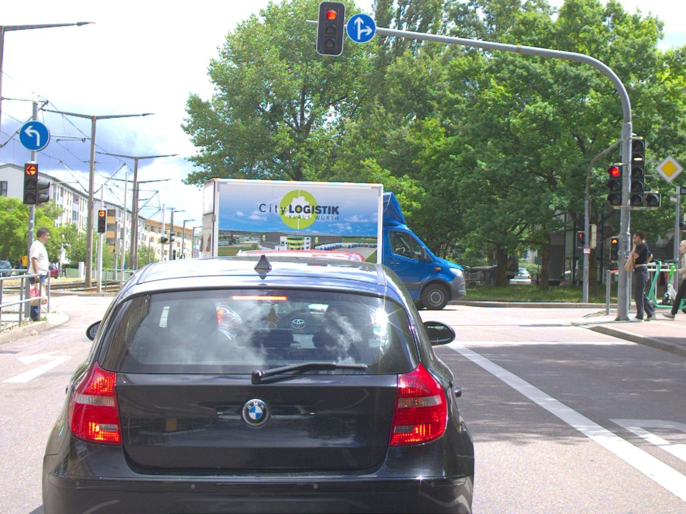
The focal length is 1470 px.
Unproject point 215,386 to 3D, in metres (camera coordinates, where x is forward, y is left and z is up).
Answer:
(5.19, 0.45, -0.46)

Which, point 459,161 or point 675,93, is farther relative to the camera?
point 459,161

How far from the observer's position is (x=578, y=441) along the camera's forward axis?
453 inches

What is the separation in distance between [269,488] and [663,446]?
257 inches

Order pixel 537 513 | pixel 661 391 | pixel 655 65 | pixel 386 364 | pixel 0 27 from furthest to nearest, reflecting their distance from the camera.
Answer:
1. pixel 655 65
2. pixel 0 27
3. pixel 661 391
4. pixel 537 513
5. pixel 386 364

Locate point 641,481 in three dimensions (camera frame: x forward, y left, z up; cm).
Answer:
(953, -193, -145)

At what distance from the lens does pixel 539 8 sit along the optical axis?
6910 centimetres

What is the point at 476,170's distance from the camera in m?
62.6

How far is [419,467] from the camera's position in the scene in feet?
17.7

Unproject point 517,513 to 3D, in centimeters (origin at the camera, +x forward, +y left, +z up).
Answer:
(829, -98, -144)

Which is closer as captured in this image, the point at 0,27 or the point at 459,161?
the point at 0,27

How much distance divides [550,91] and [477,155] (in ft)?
13.3

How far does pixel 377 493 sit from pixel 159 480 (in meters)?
0.81

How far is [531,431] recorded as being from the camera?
39.5ft

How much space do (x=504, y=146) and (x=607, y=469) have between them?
47.1 meters

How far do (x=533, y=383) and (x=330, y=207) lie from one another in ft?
71.5

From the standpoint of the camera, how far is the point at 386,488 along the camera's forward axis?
5374 mm

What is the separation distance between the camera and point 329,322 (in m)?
6.21

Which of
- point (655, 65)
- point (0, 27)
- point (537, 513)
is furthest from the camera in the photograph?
point (655, 65)

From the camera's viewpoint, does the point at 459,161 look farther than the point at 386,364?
Yes

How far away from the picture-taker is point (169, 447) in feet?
17.7

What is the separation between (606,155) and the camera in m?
56.3

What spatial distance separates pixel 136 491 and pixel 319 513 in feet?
2.18
